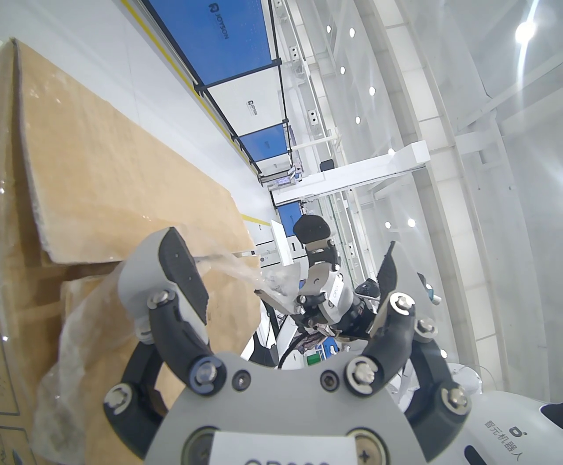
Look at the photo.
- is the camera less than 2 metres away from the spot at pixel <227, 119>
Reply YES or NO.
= NO.
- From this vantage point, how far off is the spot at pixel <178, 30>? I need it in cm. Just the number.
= 178.5
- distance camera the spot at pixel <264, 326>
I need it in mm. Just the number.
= 1928
